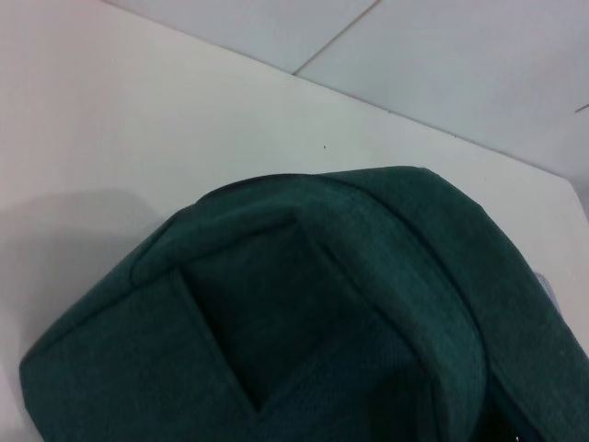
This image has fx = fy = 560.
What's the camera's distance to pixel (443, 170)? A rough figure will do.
623 millimeters
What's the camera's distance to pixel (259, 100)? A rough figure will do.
445 millimeters
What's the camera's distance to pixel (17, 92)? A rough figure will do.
305 millimeters
